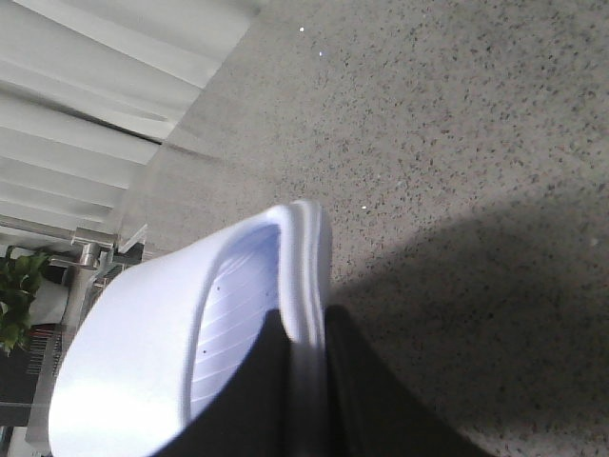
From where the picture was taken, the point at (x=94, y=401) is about 0.152 metres away.
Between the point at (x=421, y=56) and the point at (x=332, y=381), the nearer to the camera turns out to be the point at (x=332, y=381).
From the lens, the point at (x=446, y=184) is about 0.271 metres away.
